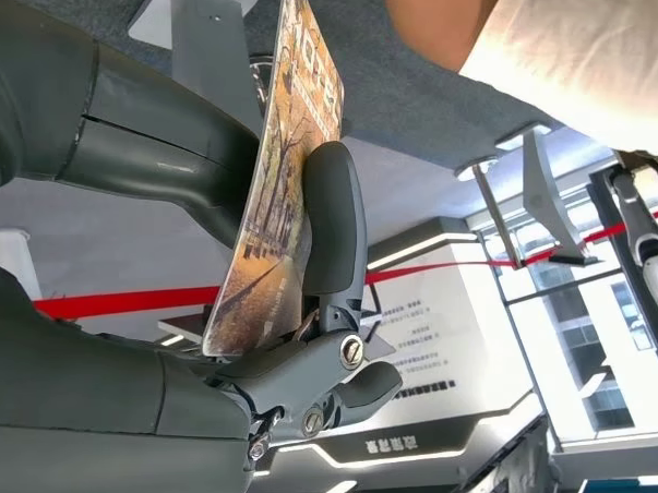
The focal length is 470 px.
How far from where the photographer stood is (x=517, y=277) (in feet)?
19.083

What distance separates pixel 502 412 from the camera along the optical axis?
4.884 m

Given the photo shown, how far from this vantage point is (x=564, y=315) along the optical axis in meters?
5.589

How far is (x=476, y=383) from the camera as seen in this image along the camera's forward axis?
5054 mm

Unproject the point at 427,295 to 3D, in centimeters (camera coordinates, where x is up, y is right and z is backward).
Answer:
(-54.9, 109.4, -535.5)

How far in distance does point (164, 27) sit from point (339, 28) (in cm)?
65.9

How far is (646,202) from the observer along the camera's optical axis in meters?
1.680

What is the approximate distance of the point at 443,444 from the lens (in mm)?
5037

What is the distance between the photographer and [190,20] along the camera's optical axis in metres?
1.263

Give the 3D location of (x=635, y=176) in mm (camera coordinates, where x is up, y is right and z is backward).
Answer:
(241, 1052, -1678)

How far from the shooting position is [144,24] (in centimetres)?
136.0

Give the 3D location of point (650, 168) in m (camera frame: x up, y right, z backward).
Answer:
(0.268, 1.105, -1.681)

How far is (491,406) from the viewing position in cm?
497.0
